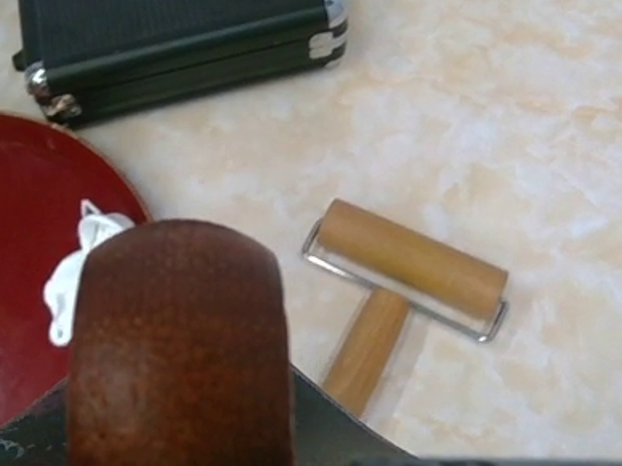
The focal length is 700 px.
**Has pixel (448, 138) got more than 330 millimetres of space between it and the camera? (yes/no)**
yes

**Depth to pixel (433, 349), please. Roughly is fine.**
405 millimetres

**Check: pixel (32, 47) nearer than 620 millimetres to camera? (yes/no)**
yes

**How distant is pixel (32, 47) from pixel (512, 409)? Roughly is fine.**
352 millimetres

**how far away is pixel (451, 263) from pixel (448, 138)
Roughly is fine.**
103 millimetres

